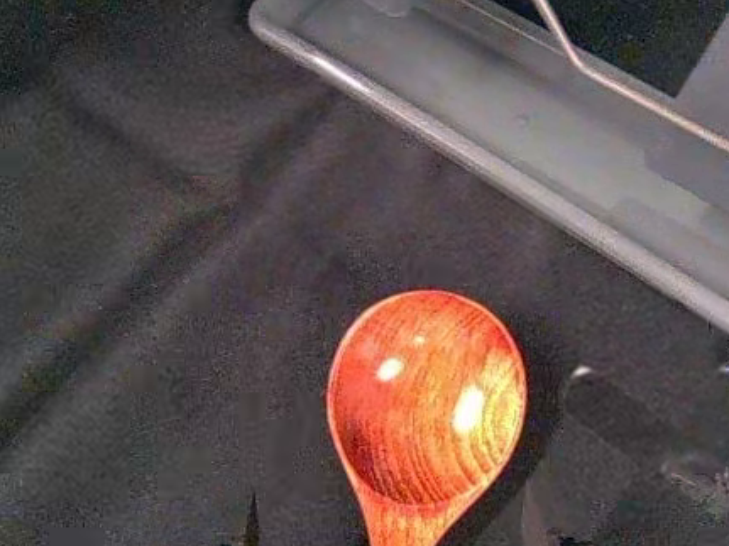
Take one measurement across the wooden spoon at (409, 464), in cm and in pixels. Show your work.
Physical size ≈ 5.1 cm
Edges: (349, 475), (515, 445)
Size in pixels = √((515 - 349)² + (475 - 445)²) = 169 px
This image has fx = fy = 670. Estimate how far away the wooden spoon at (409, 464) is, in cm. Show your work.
Distance = focal length × physical size / size in pixels = 670 × 5.1 / 169 = 20.2 cm
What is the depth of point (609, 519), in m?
0.21
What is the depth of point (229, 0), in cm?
29.6
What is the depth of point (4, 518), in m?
0.22
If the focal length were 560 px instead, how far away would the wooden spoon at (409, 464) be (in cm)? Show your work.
Distance = focal length × physical size / size in pixels = 560 × 5.1 / 169 = 16.9 cm
